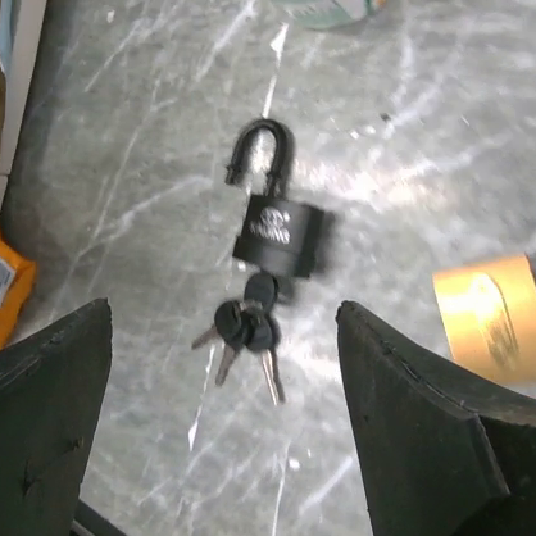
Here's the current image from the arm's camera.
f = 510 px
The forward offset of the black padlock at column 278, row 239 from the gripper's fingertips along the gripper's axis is 13.2 cm.
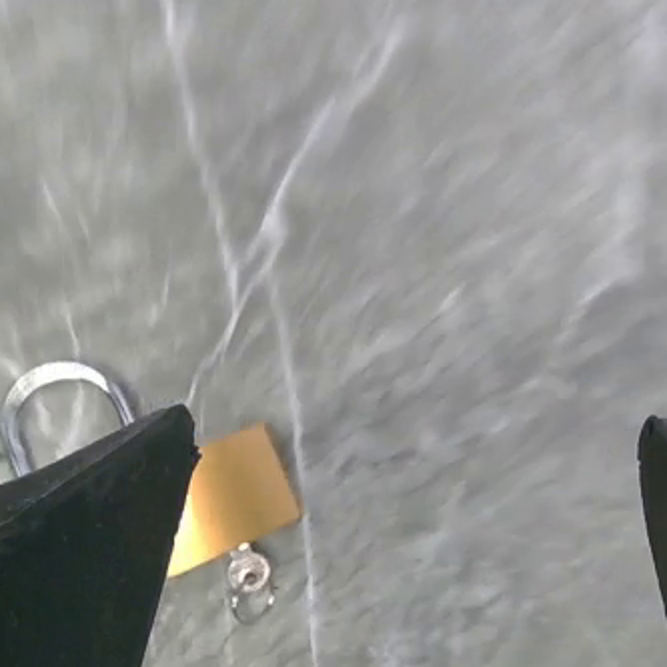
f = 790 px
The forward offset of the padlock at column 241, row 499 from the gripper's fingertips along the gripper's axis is 9.3 cm.
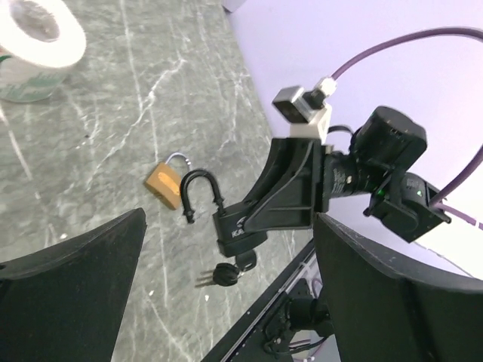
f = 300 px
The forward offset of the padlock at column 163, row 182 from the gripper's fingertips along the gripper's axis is 21.7 cm.
